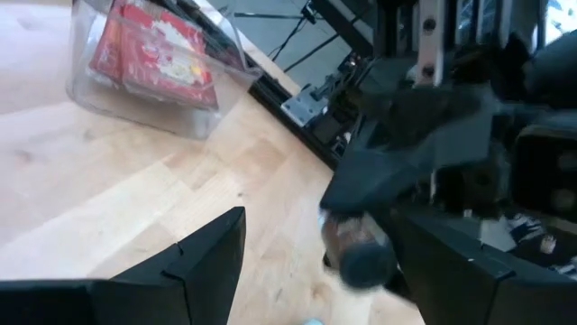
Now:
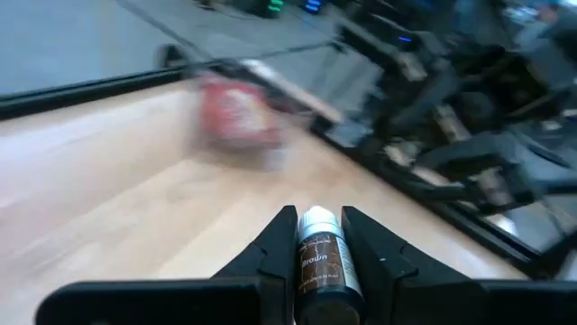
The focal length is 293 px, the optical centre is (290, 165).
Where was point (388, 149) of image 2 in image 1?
[346, 136]
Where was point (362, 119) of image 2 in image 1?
[323, 97]
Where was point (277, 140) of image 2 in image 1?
[211, 100]
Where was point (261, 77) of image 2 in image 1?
[208, 20]
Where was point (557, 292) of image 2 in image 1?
on the gripper
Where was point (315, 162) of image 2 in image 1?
[256, 137]
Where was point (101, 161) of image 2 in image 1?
out of view
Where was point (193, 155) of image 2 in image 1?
[81, 99]
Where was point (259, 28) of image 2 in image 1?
out of view
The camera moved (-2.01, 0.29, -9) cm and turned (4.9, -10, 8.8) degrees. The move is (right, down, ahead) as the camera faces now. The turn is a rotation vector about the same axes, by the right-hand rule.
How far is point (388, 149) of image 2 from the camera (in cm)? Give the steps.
Same point in image 1: (346, 136)
Lens distortion: small
Without the rotation = (346, 136) rotated by (-4.9, 10, -8.8) degrees = (397, 148)
Parallax in x = 397 − 388 = 9 px, too small to triangulate
Estimated depth ≈ 58.3 cm
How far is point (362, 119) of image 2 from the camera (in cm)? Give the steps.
Same point in image 1: (323, 97)
Lens distortion: small
Without the rotation = (323, 97) rotated by (-4.9, 10, -8.8) degrees = (366, 113)
Parallax in y = 113 − 119 = -6 px, too small to triangulate
Estimated depth ≈ 67.7 cm
